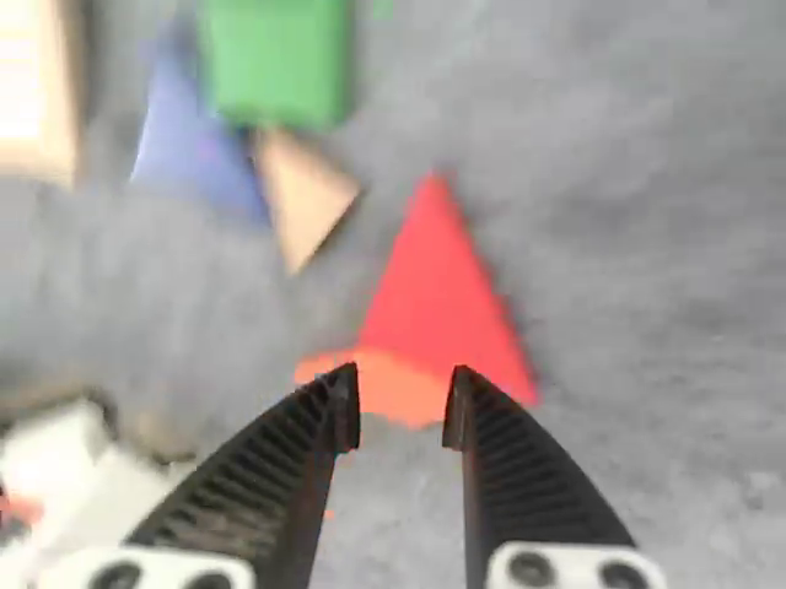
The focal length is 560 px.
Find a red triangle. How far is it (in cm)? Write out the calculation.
Pixel: (435, 315)
Endpoints: (358, 344), (489, 285)
Size in pixels = √((489 - 358)² + (344 - 285)²) = 144 px
Physical size ≈ 5.2 cm
Distance from the camera = focal length × physical size / size in pixels = 560 × 5.2 / 144 = 20.2 cm
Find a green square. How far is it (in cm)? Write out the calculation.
Pixel: (276, 54)
Endpoints: (205, 64), (348, 64)
Size in pixels = 348 - 205 = 143 px
Physical size ≈ 4.0 cm
Distance from the camera = focal length × physical size / size in pixels = 560 × 4.0 / 143 = 15.7 cm
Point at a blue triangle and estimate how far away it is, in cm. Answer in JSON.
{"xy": [189, 147], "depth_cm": 16.7}
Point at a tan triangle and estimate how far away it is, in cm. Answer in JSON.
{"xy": [310, 195], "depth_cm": 17.5}
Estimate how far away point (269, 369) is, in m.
0.218
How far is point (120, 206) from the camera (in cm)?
19.0
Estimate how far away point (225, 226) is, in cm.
18.9
